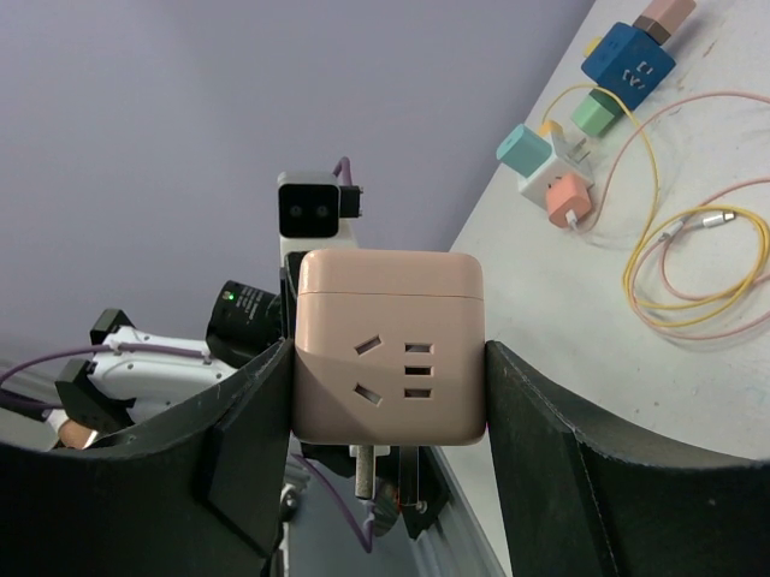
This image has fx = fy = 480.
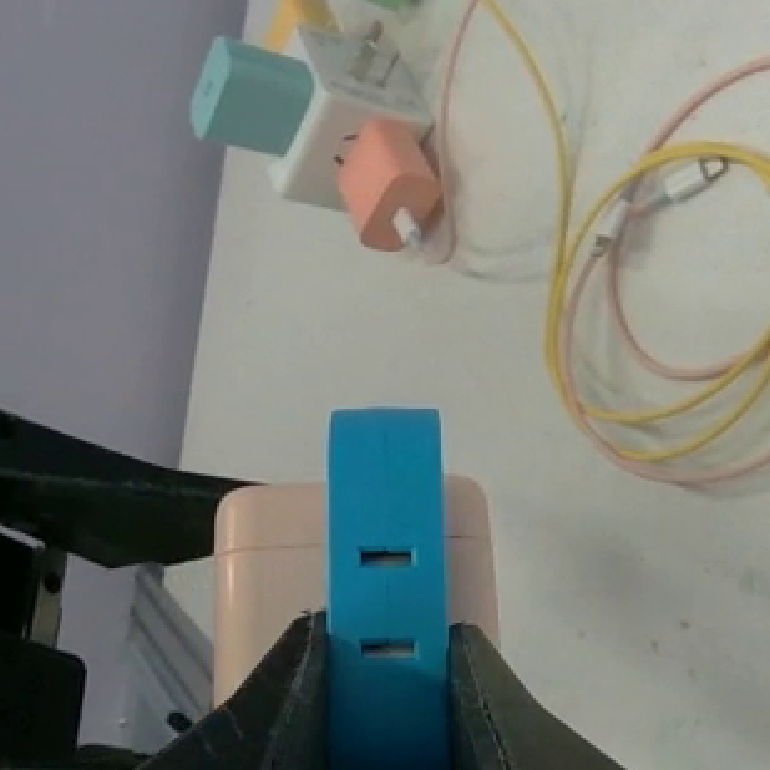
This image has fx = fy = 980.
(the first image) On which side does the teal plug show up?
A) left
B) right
B) right
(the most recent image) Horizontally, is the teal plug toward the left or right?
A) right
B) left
B) left
